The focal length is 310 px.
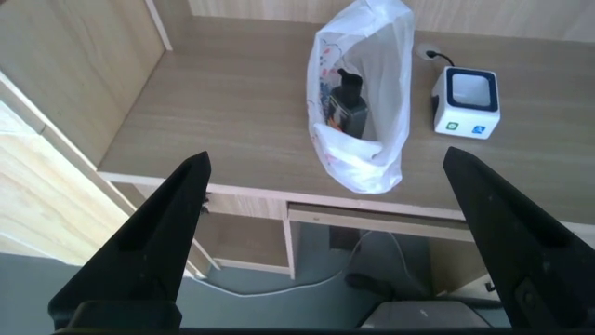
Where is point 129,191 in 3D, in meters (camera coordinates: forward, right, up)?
(0.616, -0.326, -0.029)

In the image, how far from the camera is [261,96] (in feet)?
2.036

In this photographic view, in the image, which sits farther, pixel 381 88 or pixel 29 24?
pixel 381 88

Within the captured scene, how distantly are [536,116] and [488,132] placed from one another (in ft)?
0.455

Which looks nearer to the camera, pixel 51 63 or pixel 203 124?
pixel 51 63

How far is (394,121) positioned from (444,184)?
140mm

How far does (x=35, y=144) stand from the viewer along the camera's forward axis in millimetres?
448

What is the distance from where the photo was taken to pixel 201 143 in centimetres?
55.5

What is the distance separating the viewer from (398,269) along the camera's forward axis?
1131 mm

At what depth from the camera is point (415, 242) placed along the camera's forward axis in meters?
1.193

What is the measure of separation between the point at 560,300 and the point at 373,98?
0.537m

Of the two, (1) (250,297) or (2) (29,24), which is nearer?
(2) (29,24)

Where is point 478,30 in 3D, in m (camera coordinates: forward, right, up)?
(0.718, 0.426, 0.340)

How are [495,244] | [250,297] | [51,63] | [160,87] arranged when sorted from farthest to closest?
[250,297] → [160,87] → [51,63] → [495,244]

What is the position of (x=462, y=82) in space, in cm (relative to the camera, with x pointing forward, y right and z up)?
(55.2, 29.8, 16.8)

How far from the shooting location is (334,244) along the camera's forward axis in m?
1.185

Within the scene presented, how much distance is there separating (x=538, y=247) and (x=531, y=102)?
68.7 cm

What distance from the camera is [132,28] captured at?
578mm

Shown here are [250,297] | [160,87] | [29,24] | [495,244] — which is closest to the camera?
[495,244]

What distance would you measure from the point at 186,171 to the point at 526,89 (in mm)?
752

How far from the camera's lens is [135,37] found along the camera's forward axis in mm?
591

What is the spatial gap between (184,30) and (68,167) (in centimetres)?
42.5

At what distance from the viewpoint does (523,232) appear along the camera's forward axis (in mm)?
86
